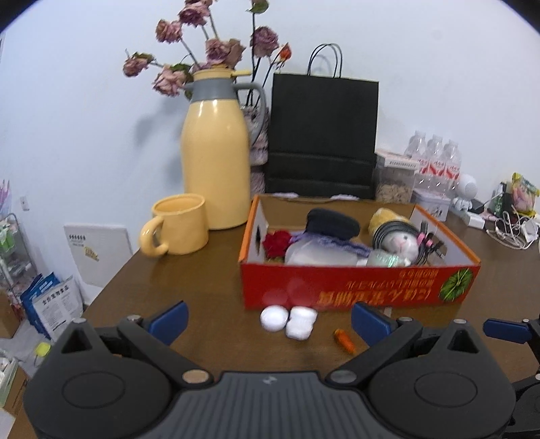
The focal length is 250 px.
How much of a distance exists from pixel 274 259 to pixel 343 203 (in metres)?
0.177

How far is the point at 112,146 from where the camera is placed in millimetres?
696

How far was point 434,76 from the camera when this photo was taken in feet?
1.588

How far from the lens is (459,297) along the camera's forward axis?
0.918 ft

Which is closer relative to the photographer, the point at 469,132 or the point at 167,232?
the point at 167,232

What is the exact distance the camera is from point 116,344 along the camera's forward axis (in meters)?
0.080

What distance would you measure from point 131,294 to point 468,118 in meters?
0.951

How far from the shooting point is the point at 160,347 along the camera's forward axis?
0.072 m

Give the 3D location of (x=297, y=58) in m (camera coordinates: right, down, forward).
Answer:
(0.071, -0.492, 0.529)

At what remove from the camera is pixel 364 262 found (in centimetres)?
34.9

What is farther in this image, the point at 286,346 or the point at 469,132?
the point at 469,132

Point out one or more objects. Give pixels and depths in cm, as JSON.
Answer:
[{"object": "red cardboard box", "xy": [357, 287], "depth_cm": 26.8}, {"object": "dark pouch", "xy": [332, 221], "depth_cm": 30.8}, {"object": "black paper bag", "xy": [322, 134], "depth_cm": 53.3}, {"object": "yellow mug", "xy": [176, 230], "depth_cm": 38.0}, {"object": "red flower", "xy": [277, 241], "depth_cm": 38.4}]

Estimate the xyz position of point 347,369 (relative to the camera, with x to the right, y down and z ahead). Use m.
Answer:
(0.022, 0.037, 0.064)

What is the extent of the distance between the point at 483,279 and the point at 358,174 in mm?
370

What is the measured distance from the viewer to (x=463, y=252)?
0.964 ft

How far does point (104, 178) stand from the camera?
2.478 feet

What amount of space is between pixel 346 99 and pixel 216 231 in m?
0.412
